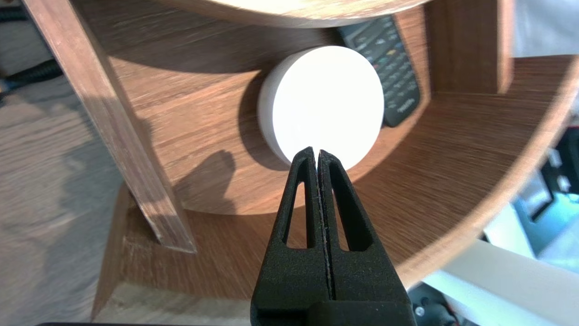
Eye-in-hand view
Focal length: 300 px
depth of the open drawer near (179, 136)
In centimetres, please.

Maybe 18.4cm.

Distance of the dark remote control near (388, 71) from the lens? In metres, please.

It's about 0.218m away.

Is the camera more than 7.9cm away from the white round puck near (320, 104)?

Yes.

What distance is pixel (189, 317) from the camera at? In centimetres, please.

11.2cm.

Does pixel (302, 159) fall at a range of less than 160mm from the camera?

Yes.

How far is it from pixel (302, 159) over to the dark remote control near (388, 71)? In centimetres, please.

13.3cm or so.

